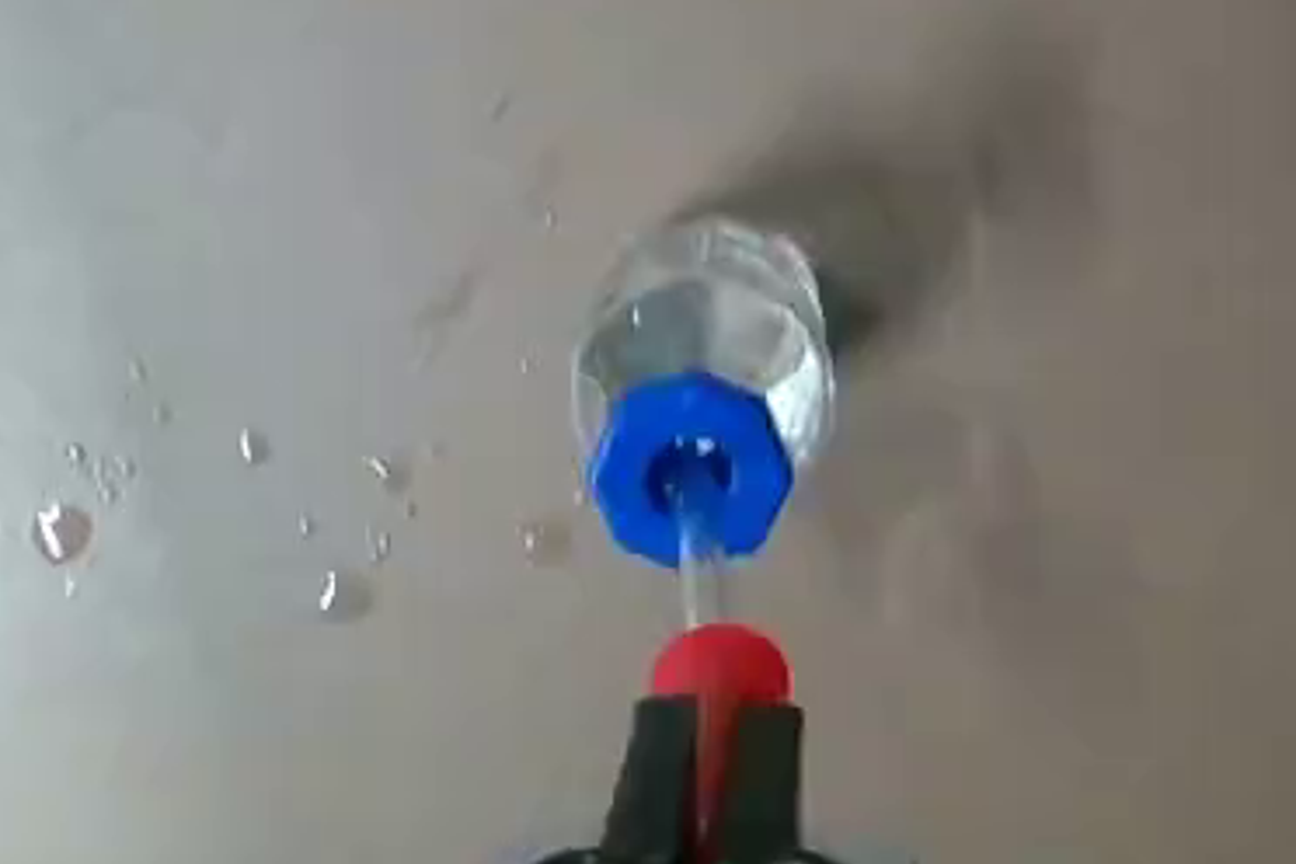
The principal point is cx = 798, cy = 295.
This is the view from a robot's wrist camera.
In centimeters, what is the displacement from the camera's optical center to the blue-capped bottle? Use the axes x right, y down, z forward.
(-1.7, 1.3, 24.9)
